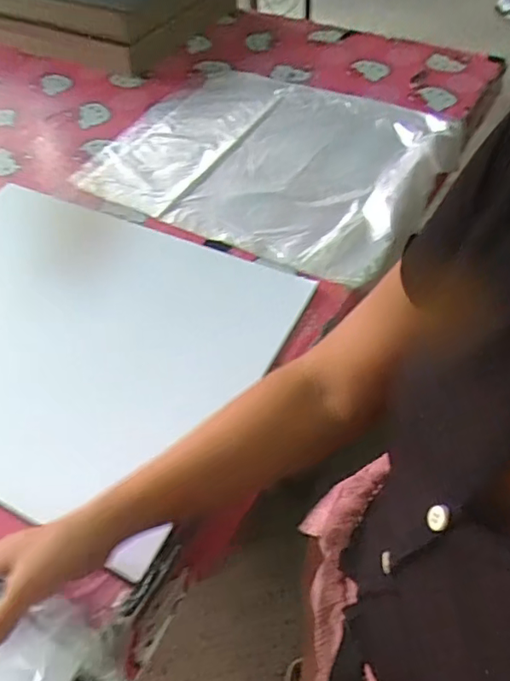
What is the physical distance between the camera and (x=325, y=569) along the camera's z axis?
0.427m

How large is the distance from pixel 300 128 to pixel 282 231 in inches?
10.46

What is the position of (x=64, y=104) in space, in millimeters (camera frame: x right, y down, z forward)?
(-339, -419, 933)

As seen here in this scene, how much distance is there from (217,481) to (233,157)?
0.574 m

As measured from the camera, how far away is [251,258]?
0.675 metres

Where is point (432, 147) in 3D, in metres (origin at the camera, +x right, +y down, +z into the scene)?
(0.248, -0.269, 0.731)

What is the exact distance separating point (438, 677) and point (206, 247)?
0.549 m

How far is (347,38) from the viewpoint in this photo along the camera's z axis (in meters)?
1.035

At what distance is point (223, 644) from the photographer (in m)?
1.133

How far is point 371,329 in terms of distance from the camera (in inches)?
14.32

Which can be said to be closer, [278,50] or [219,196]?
[219,196]

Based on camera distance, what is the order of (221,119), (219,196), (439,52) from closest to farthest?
(219,196)
(221,119)
(439,52)

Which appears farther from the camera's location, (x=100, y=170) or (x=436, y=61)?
(x=436, y=61)

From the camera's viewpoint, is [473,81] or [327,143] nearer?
[327,143]

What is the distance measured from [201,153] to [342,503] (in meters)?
0.595

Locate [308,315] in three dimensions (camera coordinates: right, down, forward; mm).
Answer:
(62, -29, 611)

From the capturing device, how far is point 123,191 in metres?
0.773

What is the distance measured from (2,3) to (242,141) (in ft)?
1.825

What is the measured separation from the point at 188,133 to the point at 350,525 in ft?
2.231

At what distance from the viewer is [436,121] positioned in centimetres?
82.3

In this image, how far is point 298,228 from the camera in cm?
70.5

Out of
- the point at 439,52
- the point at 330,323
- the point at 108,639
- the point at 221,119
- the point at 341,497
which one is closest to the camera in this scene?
the point at 108,639

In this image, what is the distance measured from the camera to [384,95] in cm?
89.4
